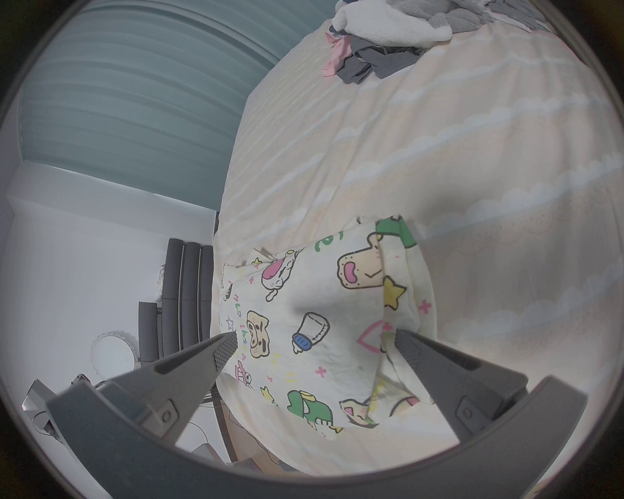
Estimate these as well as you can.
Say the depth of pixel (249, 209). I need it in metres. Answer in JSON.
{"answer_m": 0.340}
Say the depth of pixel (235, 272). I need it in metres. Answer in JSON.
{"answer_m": 0.239}
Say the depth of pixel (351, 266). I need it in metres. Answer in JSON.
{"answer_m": 0.102}
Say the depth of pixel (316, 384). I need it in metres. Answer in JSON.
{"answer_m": 0.100}
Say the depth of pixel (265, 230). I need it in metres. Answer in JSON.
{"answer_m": 0.276}
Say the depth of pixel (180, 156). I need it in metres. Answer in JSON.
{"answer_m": 1.115}
